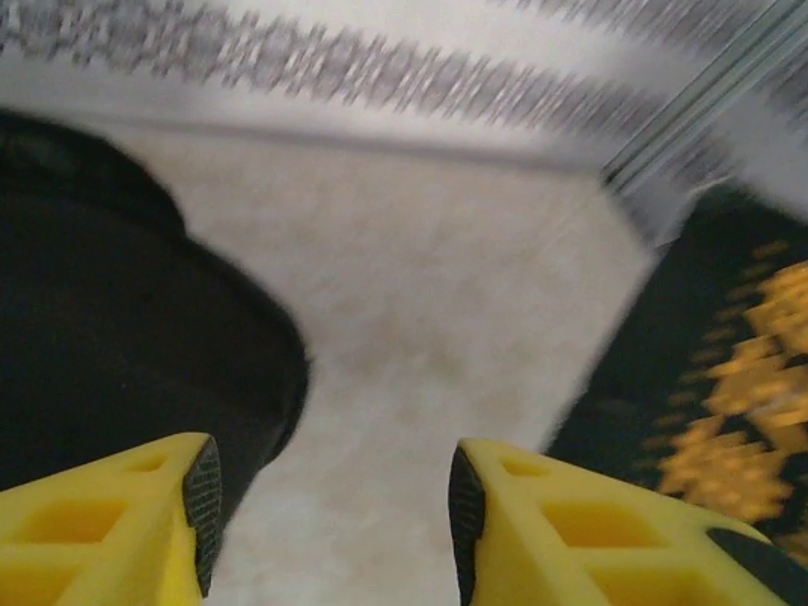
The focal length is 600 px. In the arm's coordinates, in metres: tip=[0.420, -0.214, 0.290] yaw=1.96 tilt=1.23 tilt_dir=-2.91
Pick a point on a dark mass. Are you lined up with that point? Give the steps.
Dark mass: pixel (24, 335)
Spot straight below the gripper: below the picture
Error right in the picture ≈ -0.070 m
Error up in the picture ≈ 0.095 m
Picture right, in the arm's axes = (cos(yaw), sin(yaw)) = (cos(1.96), sin(1.96)) = (-0.379, 0.925)
Picture up, in the arm's axes = (-sin(yaw), cos(yaw)) = (-0.925, -0.379)
Move = error right × picture right + error up × picture up = -0.070 × (-0.379, 0.925) + 0.095 × (-0.925, -0.379) = (-0.061, -0.101) m
Goal = tip + move = (0.420, -0.214) + (-0.061, -0.101) = (0.359, -0.315) m
Distance to move = √((-0.061)² + (-0.101)²) = 0.118 m
Lined up (within 0.02 m)? 0.118 ≥ 0.02, so no
